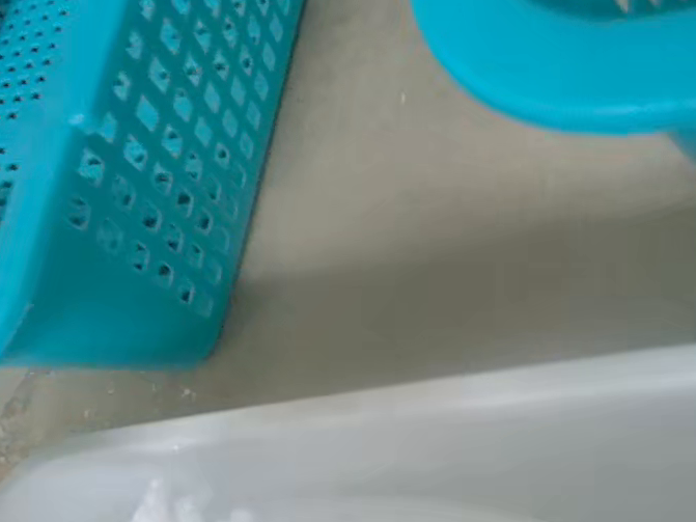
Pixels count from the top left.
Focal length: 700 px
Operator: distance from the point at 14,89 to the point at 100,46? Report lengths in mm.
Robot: Somewhere around 249 mm.
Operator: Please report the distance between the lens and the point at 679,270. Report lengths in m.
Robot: 0.178 m from the camera.
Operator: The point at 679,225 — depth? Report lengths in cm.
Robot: I'd say 18.2 cm.
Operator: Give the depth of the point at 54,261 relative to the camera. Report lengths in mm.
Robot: 143 mm, roughly.
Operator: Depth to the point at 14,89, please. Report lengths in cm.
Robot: Approximately 35.6 cm.
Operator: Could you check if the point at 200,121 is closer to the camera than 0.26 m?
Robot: Yes.
